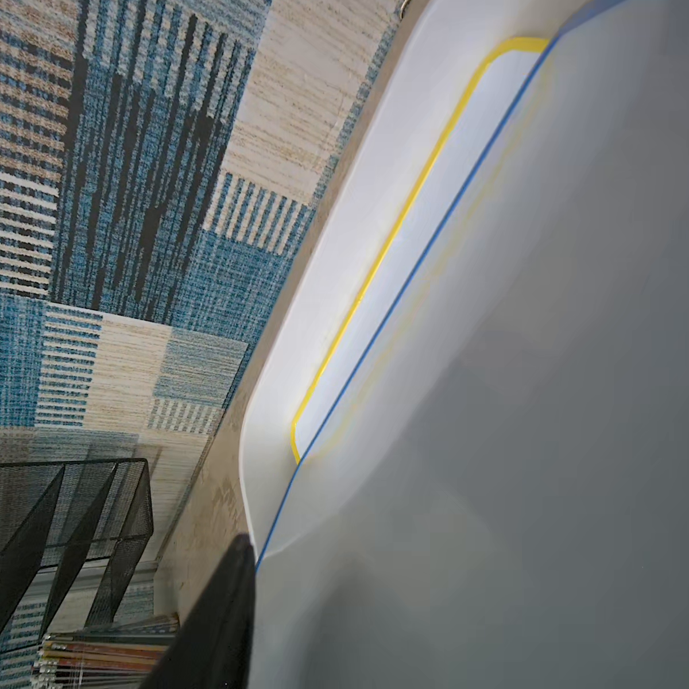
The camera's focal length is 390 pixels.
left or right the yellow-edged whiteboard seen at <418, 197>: Right
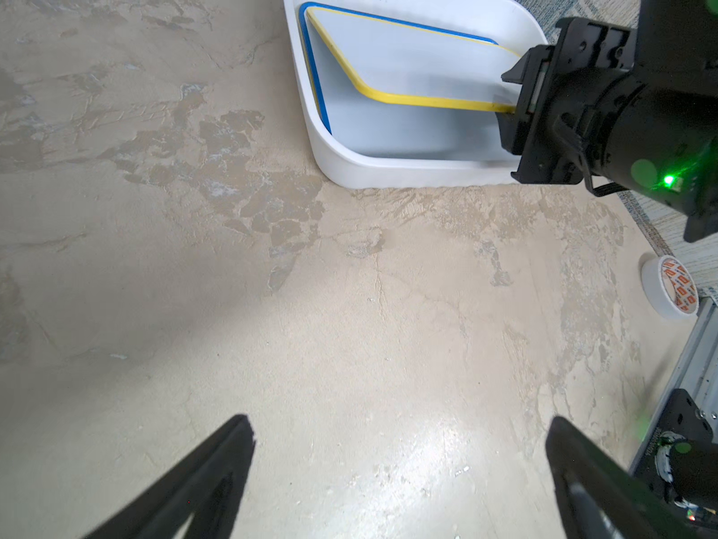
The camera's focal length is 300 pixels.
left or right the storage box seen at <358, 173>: Left
